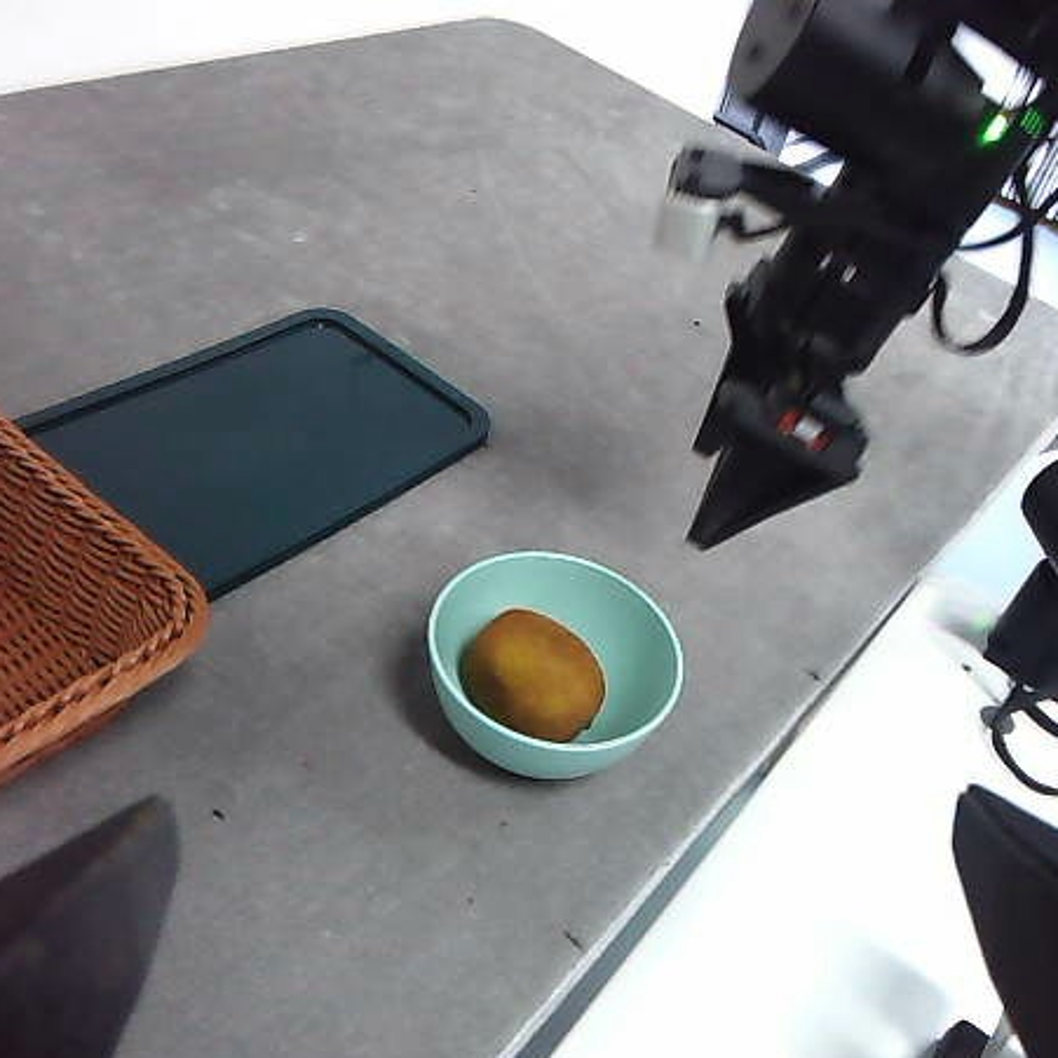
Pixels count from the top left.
[request] What's the grasp width for the bowl seen at column 627, row 632?
[reply] Approximately 11.8 centimetres.
[request] From where this photo was taken, how far away is the bowl seen at column 627, row 632?
[reply] I'd estimate 53.4 centimetres.
